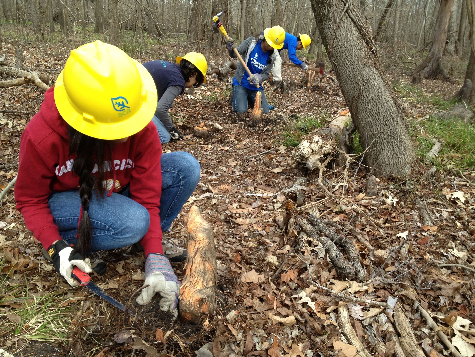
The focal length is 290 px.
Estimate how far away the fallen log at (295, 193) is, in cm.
280.3
